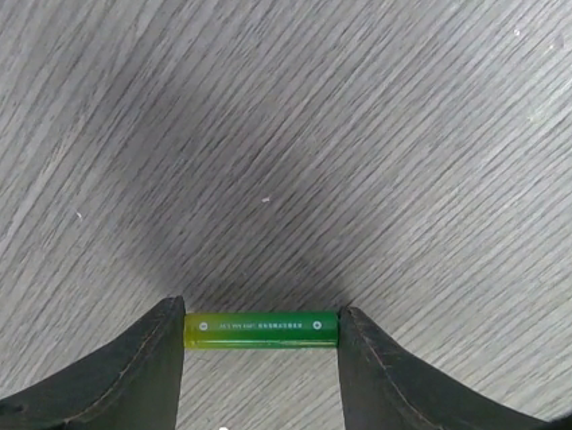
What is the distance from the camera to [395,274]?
0.472 feet

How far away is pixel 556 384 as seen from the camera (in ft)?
0.50

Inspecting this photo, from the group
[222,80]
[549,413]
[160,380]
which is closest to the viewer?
[160,380]

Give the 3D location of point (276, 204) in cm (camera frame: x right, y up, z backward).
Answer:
(-0.3, 0.3, -14.0)

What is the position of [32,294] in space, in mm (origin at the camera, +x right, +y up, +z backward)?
(-77, -24, -157)

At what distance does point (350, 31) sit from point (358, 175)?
0.112 feet

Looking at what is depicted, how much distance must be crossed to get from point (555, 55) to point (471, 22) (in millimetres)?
21

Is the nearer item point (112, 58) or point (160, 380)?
point (160, 380)

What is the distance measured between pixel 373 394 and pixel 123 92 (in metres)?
0.09

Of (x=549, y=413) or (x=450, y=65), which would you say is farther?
(x=549, y=413)

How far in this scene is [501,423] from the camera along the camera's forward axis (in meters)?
0.07

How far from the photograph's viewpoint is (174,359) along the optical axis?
125 millimetres

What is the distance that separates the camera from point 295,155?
0.14 m

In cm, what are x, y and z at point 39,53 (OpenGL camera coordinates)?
(-6.2, 4.0, -13.3)

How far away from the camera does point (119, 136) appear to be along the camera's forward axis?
0.14m

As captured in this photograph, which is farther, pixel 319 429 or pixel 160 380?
pixel 319 429

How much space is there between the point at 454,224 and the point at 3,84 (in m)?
0.12

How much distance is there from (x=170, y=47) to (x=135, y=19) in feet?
0.03

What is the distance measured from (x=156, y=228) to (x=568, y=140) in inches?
4.21

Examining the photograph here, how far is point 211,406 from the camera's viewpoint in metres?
0.17

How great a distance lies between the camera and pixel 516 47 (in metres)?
0.12

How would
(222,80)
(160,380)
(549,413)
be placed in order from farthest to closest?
(549,413), (222,80), (160,380)

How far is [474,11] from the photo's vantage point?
121mm
